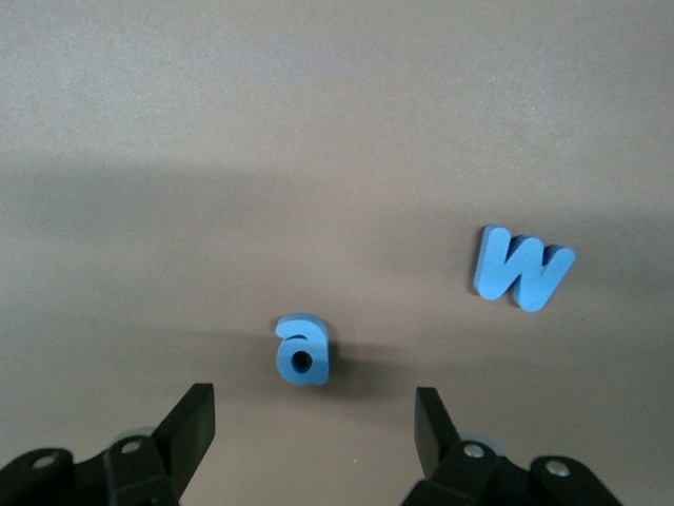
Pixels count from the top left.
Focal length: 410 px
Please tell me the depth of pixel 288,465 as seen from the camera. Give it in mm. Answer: 211 millimeters.
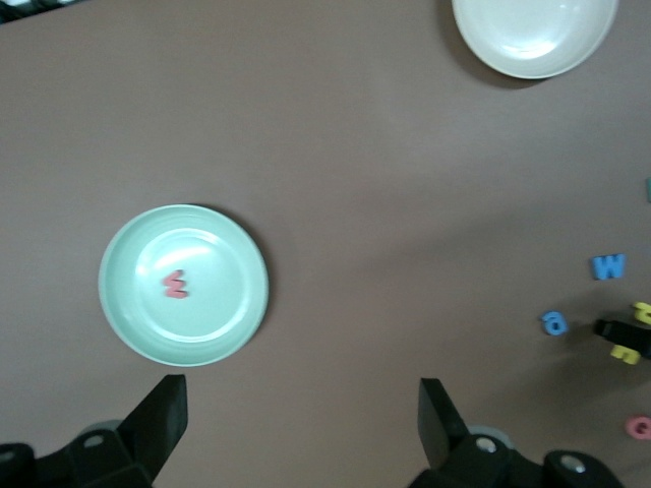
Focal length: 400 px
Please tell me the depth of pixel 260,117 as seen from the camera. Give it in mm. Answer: 486 millimeters.
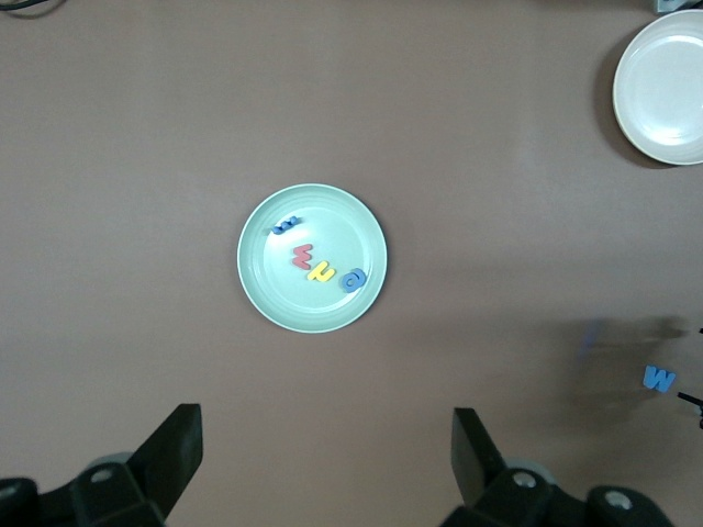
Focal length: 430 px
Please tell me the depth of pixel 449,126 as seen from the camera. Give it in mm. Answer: 584 millimeters.
